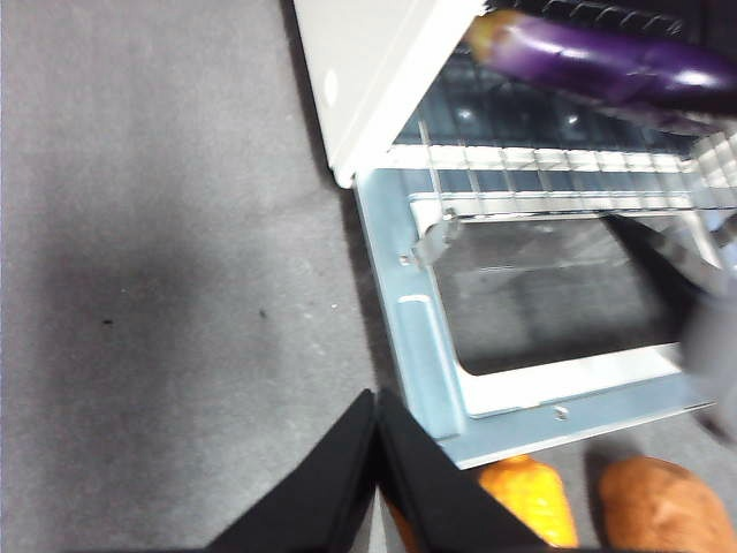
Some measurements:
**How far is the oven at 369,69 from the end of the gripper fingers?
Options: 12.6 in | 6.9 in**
6.9 in

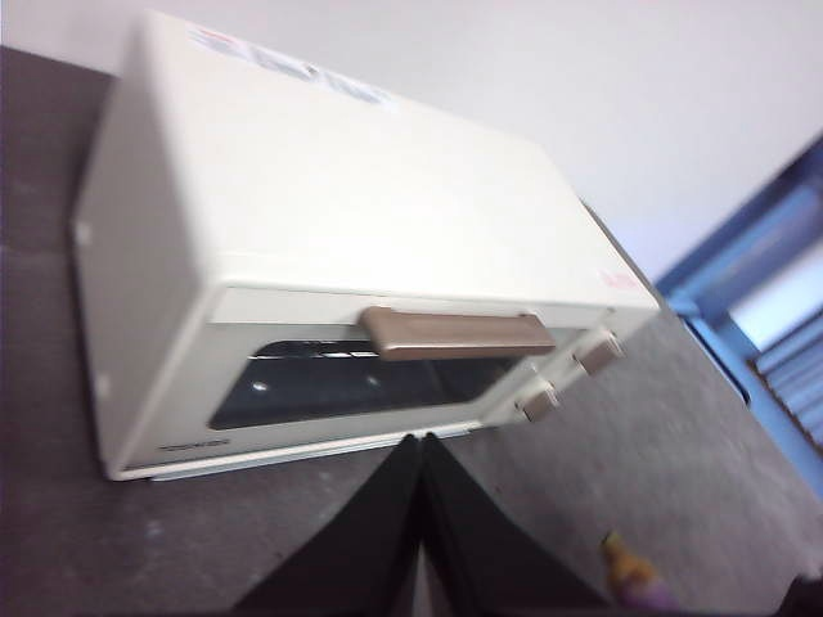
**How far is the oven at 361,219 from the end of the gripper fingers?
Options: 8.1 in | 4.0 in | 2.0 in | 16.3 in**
8.1 in

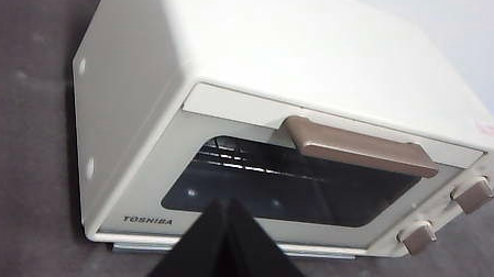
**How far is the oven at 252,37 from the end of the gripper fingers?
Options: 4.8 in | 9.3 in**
9.3 in

